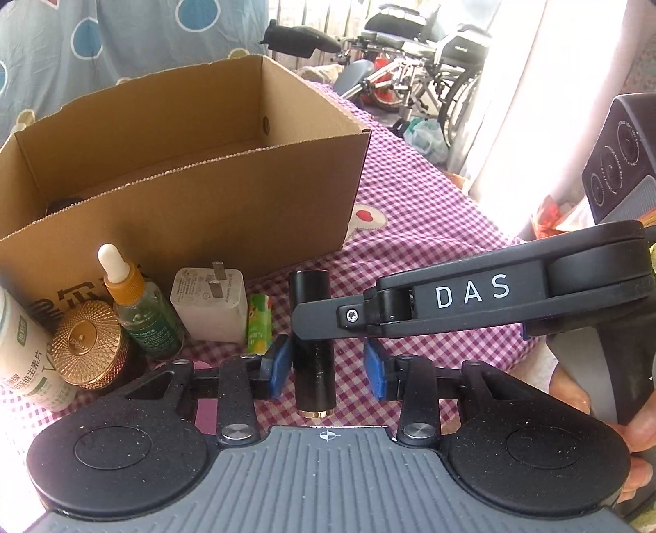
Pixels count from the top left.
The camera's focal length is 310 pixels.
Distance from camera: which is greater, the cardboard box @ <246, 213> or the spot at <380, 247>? the spot at <380, 247>
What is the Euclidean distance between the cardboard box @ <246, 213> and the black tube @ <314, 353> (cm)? approx. 9.0 centimetres
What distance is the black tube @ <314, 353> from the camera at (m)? approx. 0.132 metres
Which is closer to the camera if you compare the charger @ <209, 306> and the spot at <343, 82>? the charger @ <209, 306>
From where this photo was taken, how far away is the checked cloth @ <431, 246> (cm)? approx. 25.3 centimetres
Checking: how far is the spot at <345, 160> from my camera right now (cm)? approx. 17.9 centimetres
